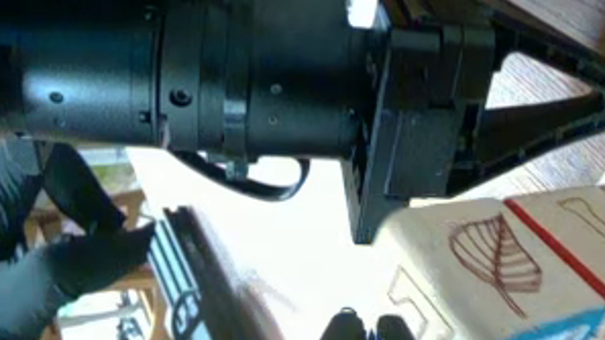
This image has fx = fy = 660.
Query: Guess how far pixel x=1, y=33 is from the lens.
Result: 7.1 inches or so.
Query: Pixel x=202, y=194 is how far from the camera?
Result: Roughly 21.7 inches from the viewpoint.
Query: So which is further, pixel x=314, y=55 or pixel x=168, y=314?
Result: Pixel x=168, y=314 lies farther out.
